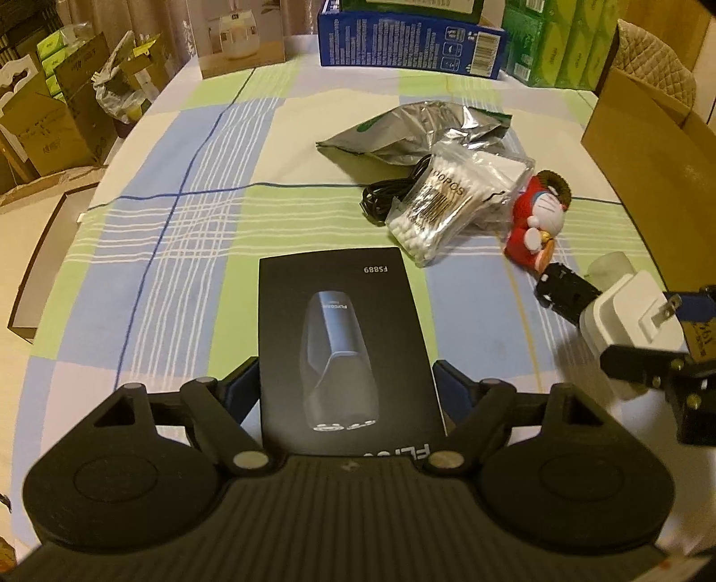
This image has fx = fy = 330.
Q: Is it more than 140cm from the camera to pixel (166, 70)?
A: No
